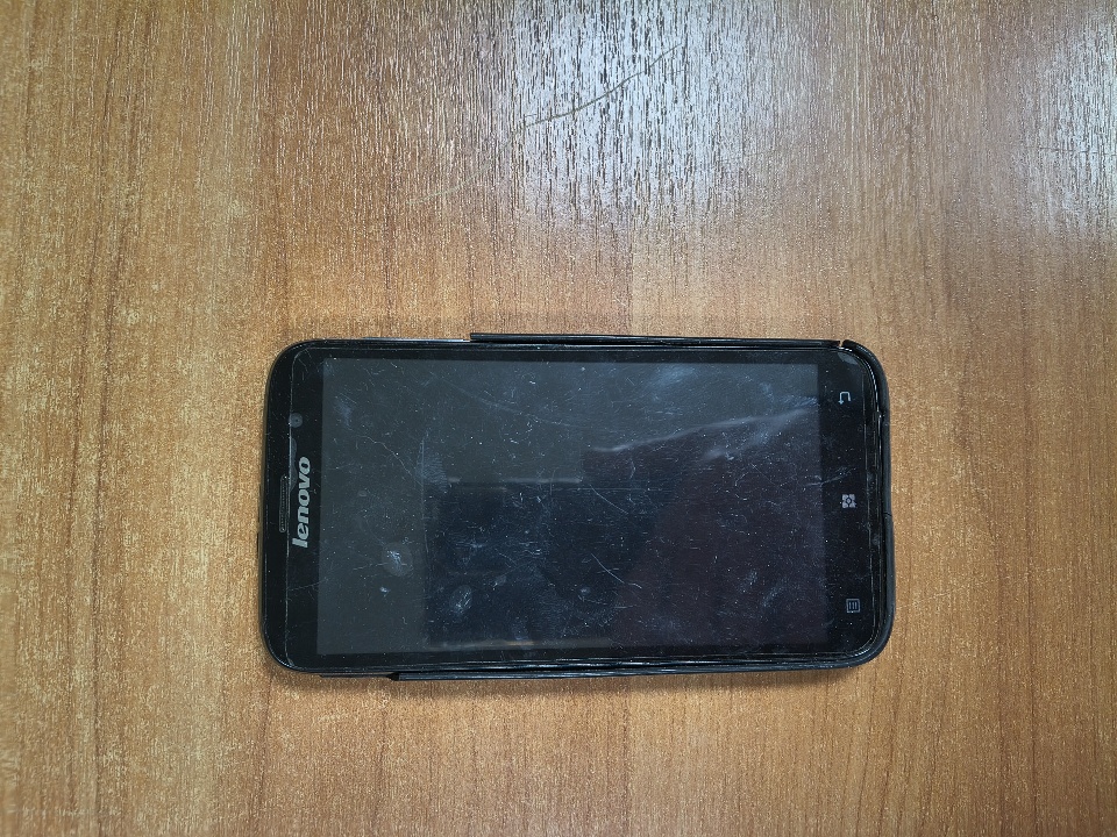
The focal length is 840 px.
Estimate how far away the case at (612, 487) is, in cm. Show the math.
Endpoints: (260, 515), (892, 515)
Physical size: about 15.6 cm
Size in the image = 892 - 260 = 632 px
Distance from the camera = focal length * physical size / size in the image = 840 * 15.6 / 632 = 20.7 cm
